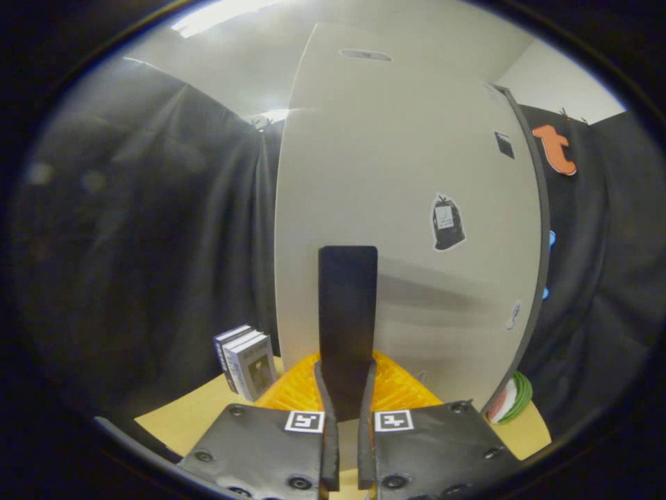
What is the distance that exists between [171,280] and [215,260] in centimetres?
21.6

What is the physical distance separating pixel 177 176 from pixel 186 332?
2.030ft

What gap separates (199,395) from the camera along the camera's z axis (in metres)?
0.465

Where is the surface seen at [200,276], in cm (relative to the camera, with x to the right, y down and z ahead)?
(-48.6, 10.5, 72.5)

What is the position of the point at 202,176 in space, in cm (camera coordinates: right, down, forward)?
(-49.8, -32.3, 72.2)

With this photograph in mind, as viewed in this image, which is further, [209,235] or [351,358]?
[209,235]

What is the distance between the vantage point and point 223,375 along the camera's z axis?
25.40 inches

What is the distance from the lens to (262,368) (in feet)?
1.994

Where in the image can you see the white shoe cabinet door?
(407,194)

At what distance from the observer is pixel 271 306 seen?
0.917 meters

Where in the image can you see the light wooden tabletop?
[192,417]

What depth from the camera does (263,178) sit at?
0.964 meters

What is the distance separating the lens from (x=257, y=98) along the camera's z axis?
137.4cm

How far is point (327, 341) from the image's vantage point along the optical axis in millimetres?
108

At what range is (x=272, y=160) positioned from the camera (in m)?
0.965

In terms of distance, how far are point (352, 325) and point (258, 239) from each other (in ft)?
2.981

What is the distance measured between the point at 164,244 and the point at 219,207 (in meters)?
0.297

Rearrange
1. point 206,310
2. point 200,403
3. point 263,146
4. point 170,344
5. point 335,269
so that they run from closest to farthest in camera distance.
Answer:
1. point 335,269
2. point 200,403
3. point 170,344
4. point 206,310
5. point 263,146
